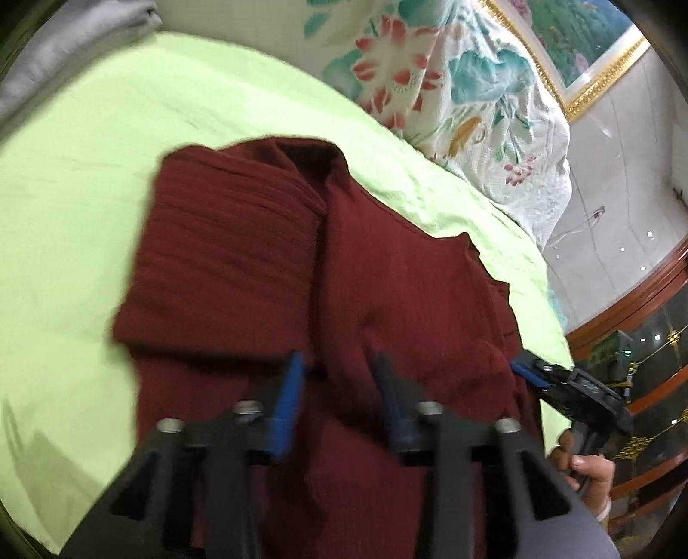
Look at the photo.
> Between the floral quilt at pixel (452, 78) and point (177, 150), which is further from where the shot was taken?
floral quilt at pixel (452, 78)
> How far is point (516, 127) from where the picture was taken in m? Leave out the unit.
0.480
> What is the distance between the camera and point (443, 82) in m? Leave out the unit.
0.367
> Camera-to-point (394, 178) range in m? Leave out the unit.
0.383
